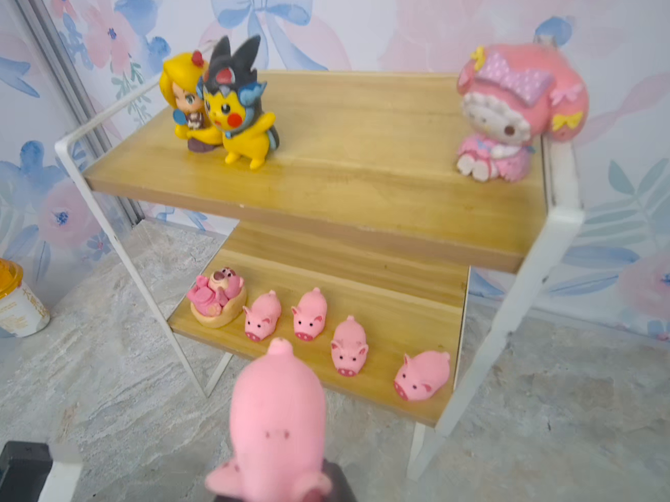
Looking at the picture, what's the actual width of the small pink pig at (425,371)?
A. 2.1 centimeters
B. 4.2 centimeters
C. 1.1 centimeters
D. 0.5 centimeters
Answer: B.
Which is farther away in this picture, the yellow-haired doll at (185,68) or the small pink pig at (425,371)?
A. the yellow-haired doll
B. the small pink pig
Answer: B.
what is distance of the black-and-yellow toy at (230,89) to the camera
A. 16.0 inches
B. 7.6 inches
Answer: B.
